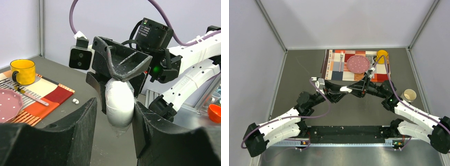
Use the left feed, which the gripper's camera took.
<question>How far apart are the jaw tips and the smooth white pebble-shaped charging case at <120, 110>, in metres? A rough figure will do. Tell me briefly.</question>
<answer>Straight-line range from the fingertips to the smooth white pebble-shaped charging case at <120, 110>: 0.04 metres.</answer>
